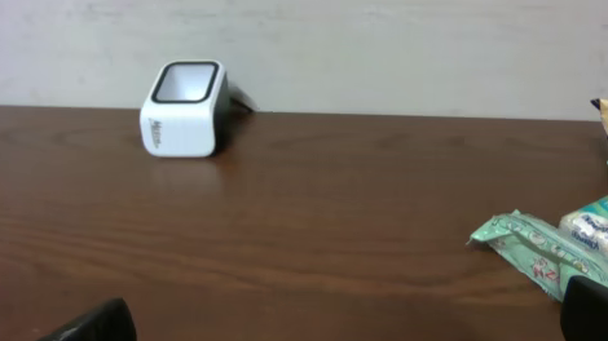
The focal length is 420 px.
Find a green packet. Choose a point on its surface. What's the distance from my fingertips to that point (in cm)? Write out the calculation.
Where the fingertips would meet: at (335, 326), depth ~ 9.5 cm
Green packet: at (545, 253), depth ~ 30.1 cm
Forward = object depth - fingertip depth = 30.1 - 9.5 = 20.6 cm
Right of the fingertips ~ 15.1 cm
Down from the fingertips ~ 2.4 cm
Distance = sqrt(forward**2 + right**2 + down**2) = sqrt(20.6**2 + 15.1**2 + 2.4**2) = 25.7 cm
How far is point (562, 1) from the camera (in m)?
0.50
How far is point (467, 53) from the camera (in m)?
0.55
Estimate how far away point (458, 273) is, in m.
0.33
